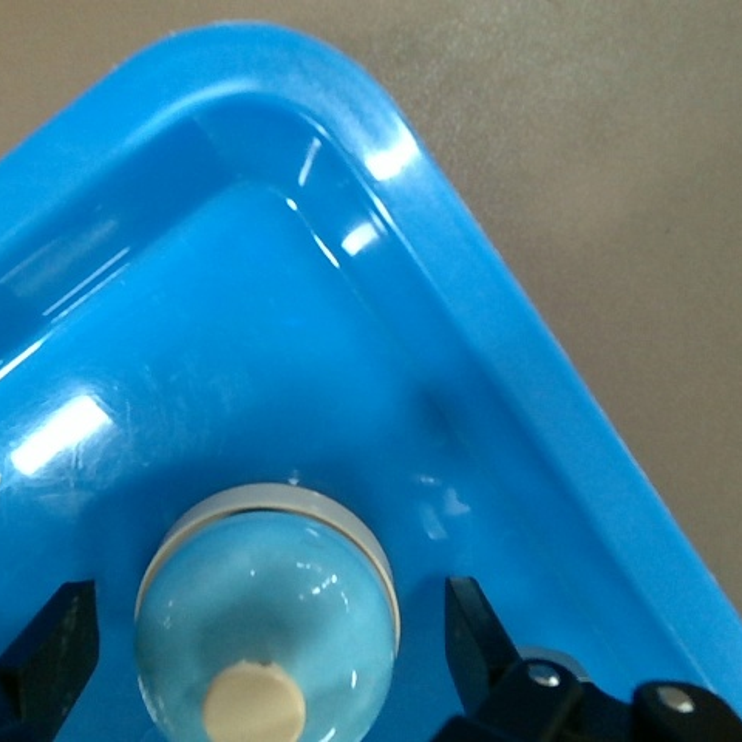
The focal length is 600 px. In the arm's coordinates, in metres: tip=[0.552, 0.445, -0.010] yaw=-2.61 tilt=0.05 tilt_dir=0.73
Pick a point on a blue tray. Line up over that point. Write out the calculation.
Blue tray: pixel (221, 282)
Going straight down, the gripper lands at: (270, 591)
Offset right in the picture ≈ -0.009 m
Offset up in the picture ≈ 0.083 m
Picture right, in the arm's axes = (cos(yaw), sin(yaw)) = (cos(-2.61), sin(-2.61)) = (-0.862, -0.507)
Picture up, in the arm's axes = (-sin(yaw), cos(yaw)) = (0.507, -0.862)
Move = offset right × picture right + offset up × picture up = -0.009 × (-0.862, -0.507) + 0.083 × (0.507, -0.862) = (0.050, -0.067) m
Goal = tip + move = (0.552, 0.445) + (0.050, -0.067) = (0.602, 0.378) m
Distance to move = √(0.050² + (-0.067)²) = 0.084 m
Lined up before the move (within 0.02 m)? 0.084 ≥ 0.02, so no
